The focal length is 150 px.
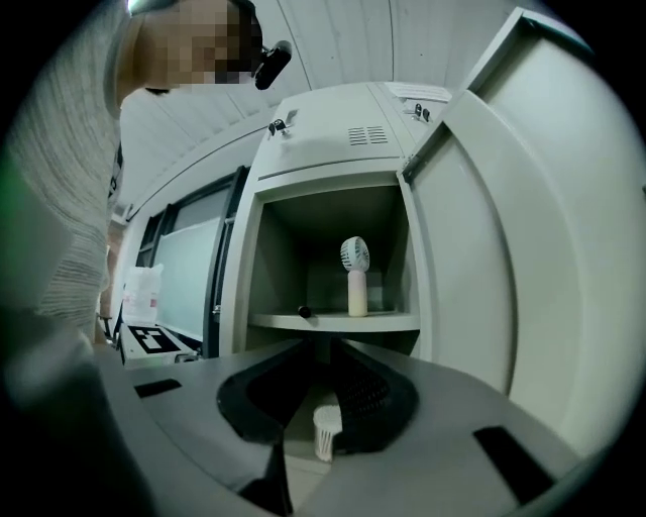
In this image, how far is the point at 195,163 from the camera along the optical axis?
119.2cm

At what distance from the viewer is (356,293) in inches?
9.18

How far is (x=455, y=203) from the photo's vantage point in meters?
0.12

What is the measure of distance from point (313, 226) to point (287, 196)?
15.9 cm

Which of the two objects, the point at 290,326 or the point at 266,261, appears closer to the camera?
the point at 290,326

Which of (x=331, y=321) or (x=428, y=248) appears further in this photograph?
(x=331, y=321)

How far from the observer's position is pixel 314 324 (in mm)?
221

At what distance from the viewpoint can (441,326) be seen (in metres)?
0.13

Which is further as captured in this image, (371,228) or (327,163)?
(371,228)

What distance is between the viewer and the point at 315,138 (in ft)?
0.82

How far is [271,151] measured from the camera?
27.1cm

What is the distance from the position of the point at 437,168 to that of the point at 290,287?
41.5 cm

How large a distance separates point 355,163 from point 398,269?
235 millimetres

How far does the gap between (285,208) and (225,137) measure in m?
1.57

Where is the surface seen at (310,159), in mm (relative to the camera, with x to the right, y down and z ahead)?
(-23, -182, 236)

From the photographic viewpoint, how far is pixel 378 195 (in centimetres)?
27.7

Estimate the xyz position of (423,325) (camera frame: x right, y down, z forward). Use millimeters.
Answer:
(111, 70, 144)

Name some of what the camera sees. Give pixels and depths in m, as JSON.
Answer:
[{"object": "fan", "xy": [355, 273], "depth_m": 0.240}]
